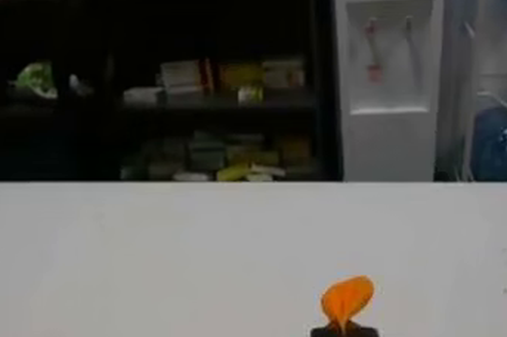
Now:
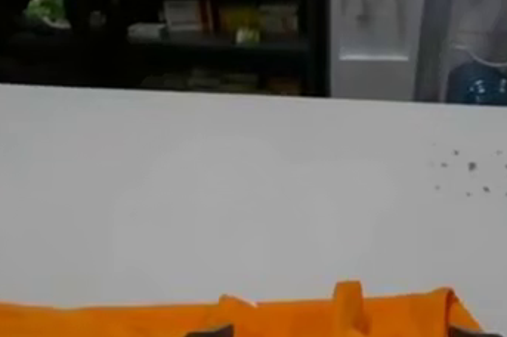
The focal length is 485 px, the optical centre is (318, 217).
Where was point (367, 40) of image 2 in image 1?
[380, 91]
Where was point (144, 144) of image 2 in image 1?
[72, 274]
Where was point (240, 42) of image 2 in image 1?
[242, 101]
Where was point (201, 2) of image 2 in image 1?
[200, 62]
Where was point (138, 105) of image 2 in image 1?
[79, 208]
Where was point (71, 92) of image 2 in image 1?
out of view
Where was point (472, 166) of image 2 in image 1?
out of view
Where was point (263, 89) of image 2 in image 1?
[270, 149]
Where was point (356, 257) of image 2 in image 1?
out of view
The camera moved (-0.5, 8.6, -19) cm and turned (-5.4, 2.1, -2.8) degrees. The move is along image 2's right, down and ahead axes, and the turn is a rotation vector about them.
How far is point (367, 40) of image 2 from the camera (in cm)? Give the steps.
Same point in image 1: (380, 91)
Lens distortion: small
Without the rotation = (380, 91) rotated by (5.4, -2.1, 2.8) degrees = (371, 44)
Shift in x = 371 - 367 = 4 px, too small to triangulate
Depth ≈ 162.3 cm
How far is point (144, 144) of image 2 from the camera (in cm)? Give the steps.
Same point in image 1: (72, 274)
Lens distortion: small
Without the rotation = (72, 274) rotated by (5.4, -2.1, 2.8) degrees = (49, 216)
Shift in x = 49 - 144 = -95 px
Pixels from centre = 49 - 318 = -269 px
Depth = (focal length * move right - pixels from centre * move ahead) / shift = (485 * (-0.5) - (-269) * (-19)) / (-95) = (-242.5 - 5111) / (-95) = -5353.5 / (-95) = 56.4 cm
